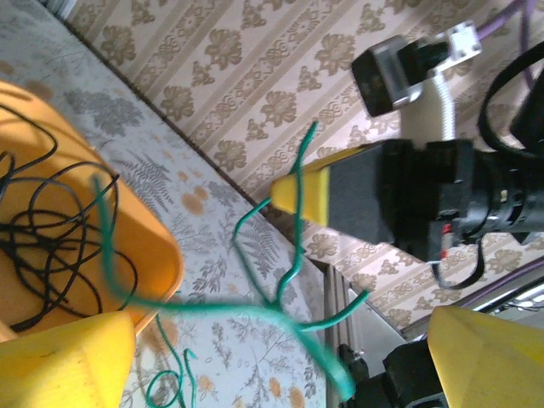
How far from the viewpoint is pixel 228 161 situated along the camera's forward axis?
2.208 ft

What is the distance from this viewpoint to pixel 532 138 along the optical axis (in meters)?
0.19

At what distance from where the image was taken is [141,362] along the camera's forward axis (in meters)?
0.29

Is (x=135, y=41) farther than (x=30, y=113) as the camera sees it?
Yes

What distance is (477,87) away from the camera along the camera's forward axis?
1.842 ft

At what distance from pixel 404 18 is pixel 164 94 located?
1.439 feet

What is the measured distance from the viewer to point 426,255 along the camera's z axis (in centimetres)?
17.9

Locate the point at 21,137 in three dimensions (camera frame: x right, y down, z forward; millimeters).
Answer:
(-246, -65, 318)

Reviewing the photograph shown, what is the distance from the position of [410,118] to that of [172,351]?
11.67 inches

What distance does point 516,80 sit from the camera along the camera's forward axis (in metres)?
0.50

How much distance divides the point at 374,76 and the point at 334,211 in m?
0.09

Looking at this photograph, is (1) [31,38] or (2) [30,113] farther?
(1) [31,38]

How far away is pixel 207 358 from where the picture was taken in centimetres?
35.1

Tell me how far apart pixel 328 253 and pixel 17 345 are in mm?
697

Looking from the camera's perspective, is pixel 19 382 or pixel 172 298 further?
pixel 172 298

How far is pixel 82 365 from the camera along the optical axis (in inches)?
2.69

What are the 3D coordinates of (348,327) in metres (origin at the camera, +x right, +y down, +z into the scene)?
(0.141, 0.235, 0.630)
